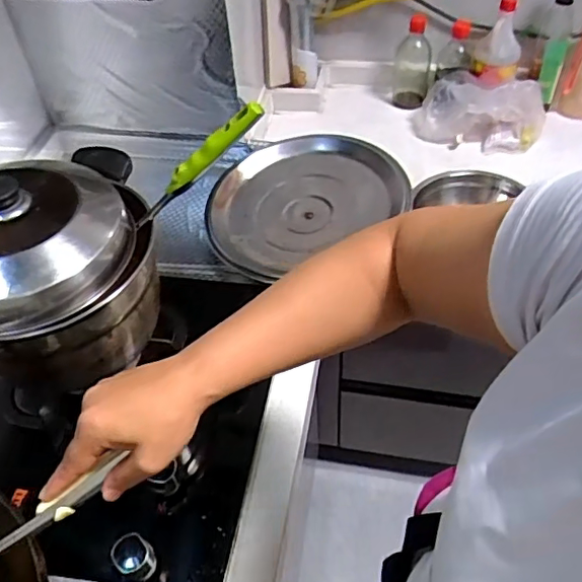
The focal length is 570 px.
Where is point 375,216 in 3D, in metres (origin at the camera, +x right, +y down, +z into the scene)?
(0.160, -0.140, 1.083)

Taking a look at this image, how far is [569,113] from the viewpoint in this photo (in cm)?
128.8

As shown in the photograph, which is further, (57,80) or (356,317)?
(57,80)

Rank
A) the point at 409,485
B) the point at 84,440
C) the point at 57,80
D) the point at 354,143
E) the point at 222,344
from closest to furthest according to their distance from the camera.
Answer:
the point at 84,440
the point at 222,344
the point at 354,143
the point at 57,80
the point at 409,485

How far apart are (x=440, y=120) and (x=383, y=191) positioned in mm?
292

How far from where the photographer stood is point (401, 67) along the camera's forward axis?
54.28 inches

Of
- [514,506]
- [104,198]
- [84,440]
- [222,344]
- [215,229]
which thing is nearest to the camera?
[514,506]

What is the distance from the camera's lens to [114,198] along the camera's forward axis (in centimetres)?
77.0

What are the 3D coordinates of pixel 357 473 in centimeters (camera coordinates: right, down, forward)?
(20.1, 55.0, 173.7)

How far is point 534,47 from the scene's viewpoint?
1240 mm

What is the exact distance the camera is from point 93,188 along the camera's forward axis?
30.60 inches

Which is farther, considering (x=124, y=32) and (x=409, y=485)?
(x=409, y=485)

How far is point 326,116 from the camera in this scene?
144.9cm

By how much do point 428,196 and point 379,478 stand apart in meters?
0.973

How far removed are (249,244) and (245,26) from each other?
620 millimetres

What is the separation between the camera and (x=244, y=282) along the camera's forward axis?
3.396ft

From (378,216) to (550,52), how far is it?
564 millimetres

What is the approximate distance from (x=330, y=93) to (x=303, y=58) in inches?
4.35

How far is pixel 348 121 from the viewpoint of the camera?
1.436 metres

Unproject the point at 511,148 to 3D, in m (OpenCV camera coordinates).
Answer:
(0.466, -0.301, 1.213)

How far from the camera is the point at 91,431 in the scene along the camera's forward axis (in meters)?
0.418

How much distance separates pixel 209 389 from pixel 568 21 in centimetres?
116.3

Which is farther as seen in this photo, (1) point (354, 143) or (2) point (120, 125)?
(2) point (120, 125)
